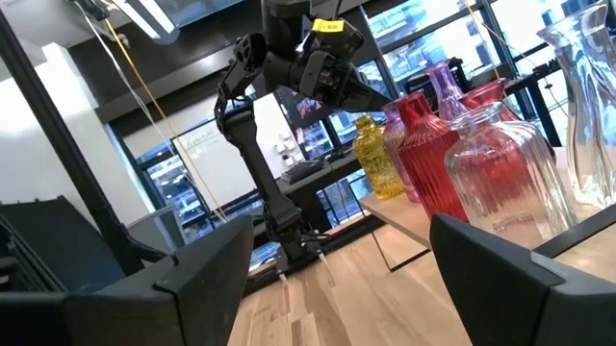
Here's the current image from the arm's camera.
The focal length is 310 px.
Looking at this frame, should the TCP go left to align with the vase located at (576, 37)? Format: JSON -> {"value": false}
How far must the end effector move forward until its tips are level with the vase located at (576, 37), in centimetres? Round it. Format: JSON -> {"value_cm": 12}
